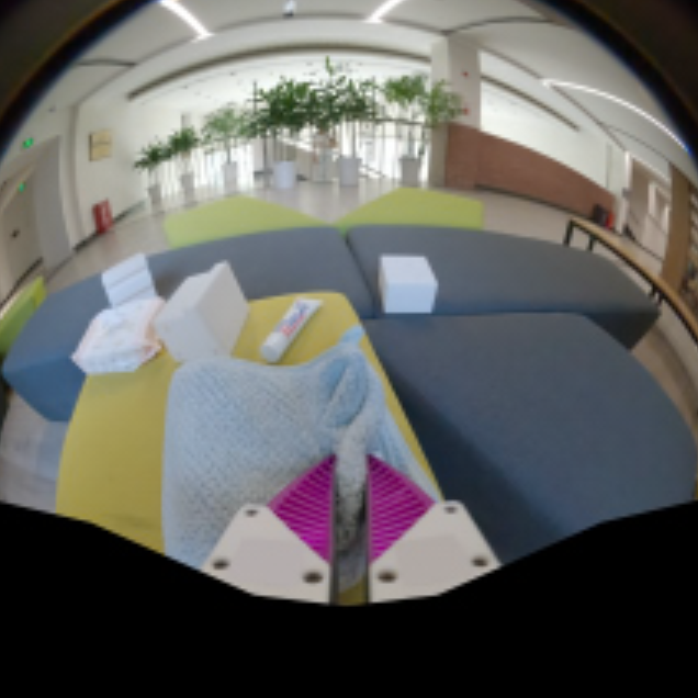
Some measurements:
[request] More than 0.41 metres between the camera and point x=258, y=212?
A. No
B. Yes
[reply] B
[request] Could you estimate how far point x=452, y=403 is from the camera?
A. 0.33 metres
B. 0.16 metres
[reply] A
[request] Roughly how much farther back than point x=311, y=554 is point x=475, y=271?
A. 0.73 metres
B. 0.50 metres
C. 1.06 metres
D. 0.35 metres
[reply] B
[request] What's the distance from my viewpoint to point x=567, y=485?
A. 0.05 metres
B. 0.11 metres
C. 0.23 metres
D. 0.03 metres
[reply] C
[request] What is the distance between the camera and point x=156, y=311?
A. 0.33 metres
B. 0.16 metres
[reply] A
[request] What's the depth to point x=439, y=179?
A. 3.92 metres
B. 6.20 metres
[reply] A
